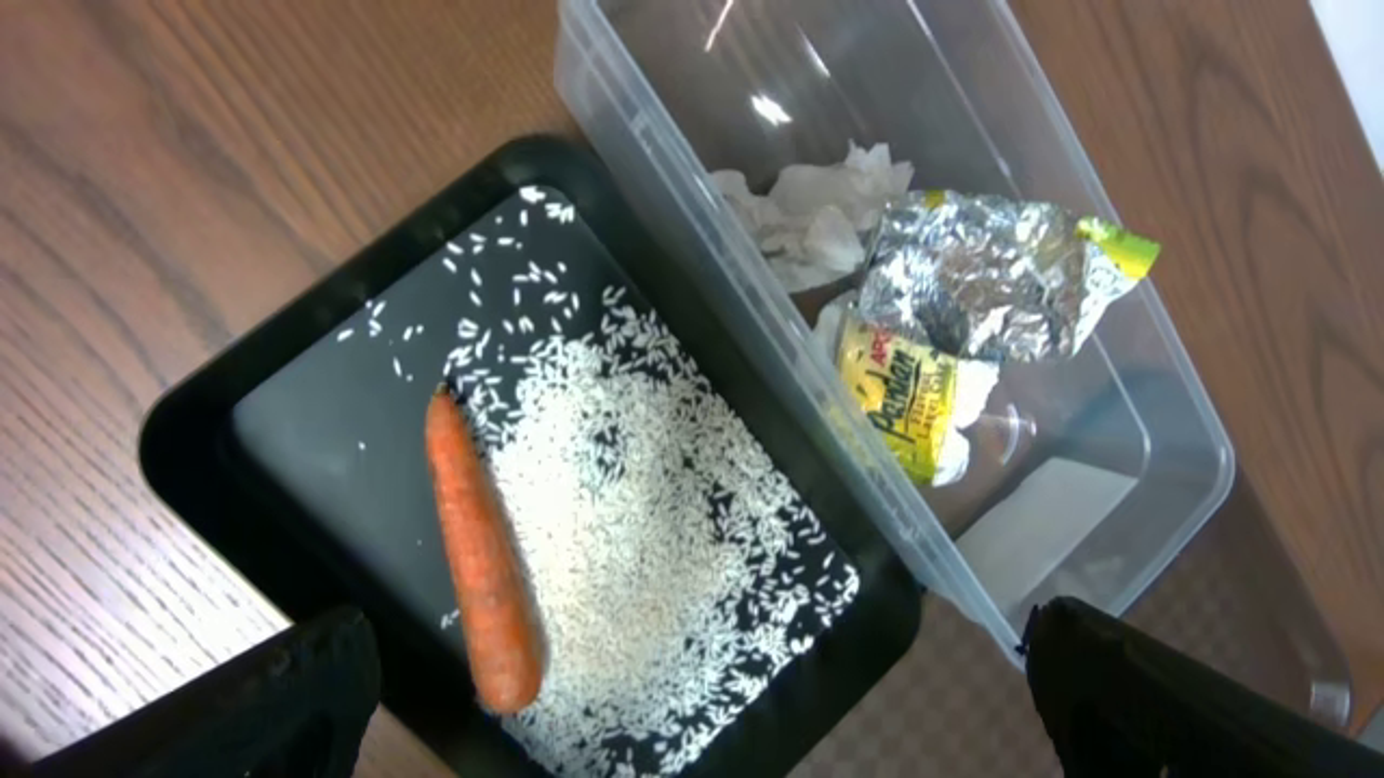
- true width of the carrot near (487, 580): 2.4 centimetres
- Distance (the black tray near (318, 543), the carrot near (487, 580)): 6.9 centimetres
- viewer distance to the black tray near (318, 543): 27.6 centimetres
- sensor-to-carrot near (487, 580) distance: 27.3 centimetres
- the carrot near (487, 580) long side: 13.0 centimetres
